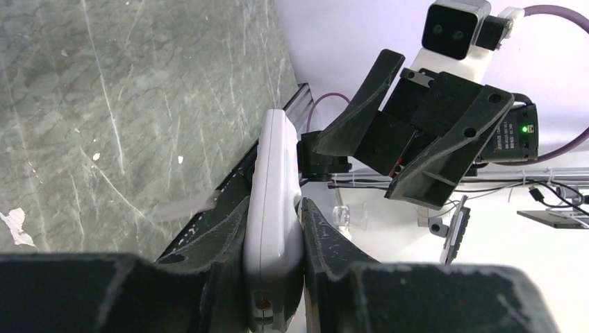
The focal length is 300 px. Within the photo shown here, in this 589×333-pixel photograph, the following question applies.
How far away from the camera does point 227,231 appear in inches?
3.84

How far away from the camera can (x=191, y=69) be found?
406 millimetres

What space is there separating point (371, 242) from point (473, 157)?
971 millimetres

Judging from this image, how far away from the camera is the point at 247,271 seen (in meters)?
0.094

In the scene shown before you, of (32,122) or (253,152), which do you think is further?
(253,152)

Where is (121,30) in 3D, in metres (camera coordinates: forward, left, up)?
(0.314, 0.183, 0.146)

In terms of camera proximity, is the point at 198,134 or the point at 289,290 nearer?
the point at 289,290

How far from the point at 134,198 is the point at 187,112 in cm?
13.4

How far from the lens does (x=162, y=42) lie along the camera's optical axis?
362 millimetres

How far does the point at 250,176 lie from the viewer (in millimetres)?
518

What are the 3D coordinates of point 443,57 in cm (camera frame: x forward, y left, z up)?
(26.2, -13.2, 9.8)

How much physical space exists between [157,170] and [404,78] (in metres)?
0.284

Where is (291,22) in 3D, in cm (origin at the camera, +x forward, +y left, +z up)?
(71.1, 0.6, 34.8)

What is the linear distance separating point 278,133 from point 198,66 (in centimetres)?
31.3

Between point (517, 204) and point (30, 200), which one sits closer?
point (30, 200)

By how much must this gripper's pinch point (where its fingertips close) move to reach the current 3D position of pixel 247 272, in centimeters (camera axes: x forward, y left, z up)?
(-5.5, 0.8, -1.6)

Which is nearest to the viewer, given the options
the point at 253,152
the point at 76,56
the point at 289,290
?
the point at 289,290

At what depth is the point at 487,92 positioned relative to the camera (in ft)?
0.721

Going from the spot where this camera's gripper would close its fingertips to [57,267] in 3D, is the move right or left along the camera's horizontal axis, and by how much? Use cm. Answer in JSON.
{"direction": "left", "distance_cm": 2.1}

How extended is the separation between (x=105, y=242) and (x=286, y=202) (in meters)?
0.258

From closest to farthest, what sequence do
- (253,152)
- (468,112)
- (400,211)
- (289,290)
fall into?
(289,290), (468,112), (253,152), (400,211)

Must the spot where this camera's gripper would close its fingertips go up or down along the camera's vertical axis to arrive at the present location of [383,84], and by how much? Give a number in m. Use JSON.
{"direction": "up", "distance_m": 0.089}

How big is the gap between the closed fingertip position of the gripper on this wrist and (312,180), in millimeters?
381

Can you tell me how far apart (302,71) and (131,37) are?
50.6 cm

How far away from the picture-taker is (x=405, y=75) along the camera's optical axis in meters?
0.270

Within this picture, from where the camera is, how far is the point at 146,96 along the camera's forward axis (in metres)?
0.339

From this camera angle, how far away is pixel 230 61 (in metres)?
0.488
